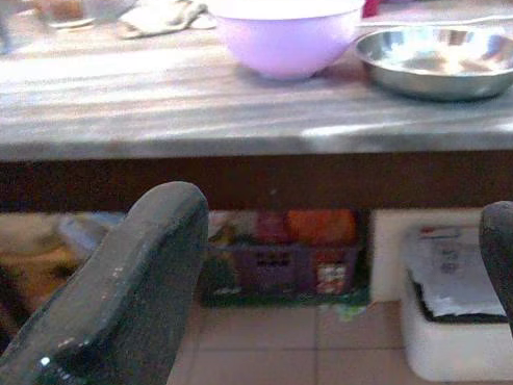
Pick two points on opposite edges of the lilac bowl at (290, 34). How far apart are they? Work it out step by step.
Real size: about 12.1 cm
Endpoints: (221, 38), (356, 31)
Size in the image = sqrt((356 - 221)^2 + (38 - 31)^2) = 135 px
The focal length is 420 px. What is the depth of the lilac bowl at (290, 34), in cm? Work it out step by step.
Distance = focal length * real size / size in the image = 420 * 12.1 / 135 = 37.6 cm
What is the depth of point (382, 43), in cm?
40.1
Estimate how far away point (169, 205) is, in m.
0.08
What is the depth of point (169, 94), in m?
0.38
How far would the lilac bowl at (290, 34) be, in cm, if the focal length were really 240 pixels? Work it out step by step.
Distance = focal length * real size / size in the image = 240 * 12.1 / 135 = 21.5 cm
